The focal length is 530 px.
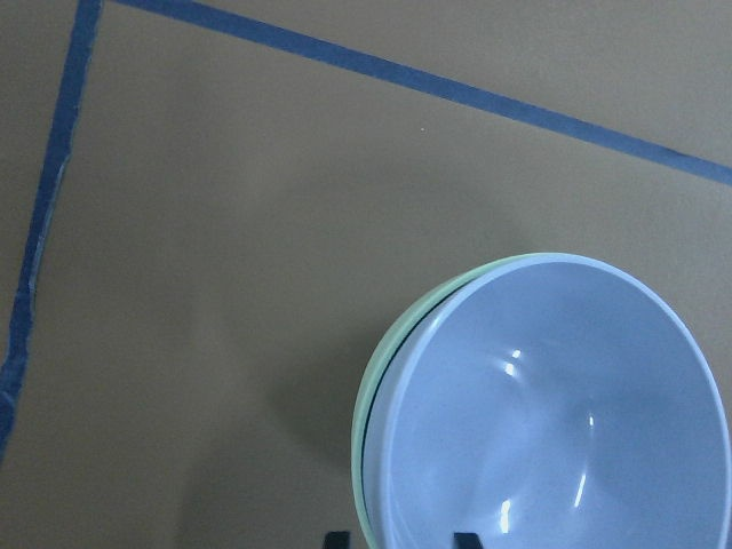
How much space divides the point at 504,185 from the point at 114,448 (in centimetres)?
22.0

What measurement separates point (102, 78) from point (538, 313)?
214 mm

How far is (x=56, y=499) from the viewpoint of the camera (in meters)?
0.229

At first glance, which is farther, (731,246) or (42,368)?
(731,246)

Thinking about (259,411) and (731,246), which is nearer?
(259,411)

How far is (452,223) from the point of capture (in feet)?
0.860

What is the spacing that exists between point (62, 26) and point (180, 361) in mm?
150

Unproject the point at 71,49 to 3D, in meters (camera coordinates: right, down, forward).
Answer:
(-0.124, -0.095, 0.222)

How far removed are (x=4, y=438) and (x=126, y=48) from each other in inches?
6.84

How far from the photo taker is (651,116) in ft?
0.935

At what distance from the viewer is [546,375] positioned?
24.9 centimetres

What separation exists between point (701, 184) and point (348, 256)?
0.669ft

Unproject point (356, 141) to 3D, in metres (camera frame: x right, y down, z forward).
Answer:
(-0.005, -0.064, 0.250)

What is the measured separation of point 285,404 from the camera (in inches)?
9.78

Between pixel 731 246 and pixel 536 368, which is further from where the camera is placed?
pixel 731 246

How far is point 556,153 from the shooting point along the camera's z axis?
27.3cm

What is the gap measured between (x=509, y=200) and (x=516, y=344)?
7.4cm

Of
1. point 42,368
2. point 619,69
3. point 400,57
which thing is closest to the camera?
point 42,368

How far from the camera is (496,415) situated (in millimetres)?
249

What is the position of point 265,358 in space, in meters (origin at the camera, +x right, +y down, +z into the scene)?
(-0.046, 0.038, 0.245)

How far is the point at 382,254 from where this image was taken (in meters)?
0.255

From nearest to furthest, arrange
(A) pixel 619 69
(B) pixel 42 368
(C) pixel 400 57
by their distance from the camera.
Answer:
(B) pixel 42 368 < (C) pixel 400 57 < (A) pixel 619 69

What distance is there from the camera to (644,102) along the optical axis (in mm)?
284
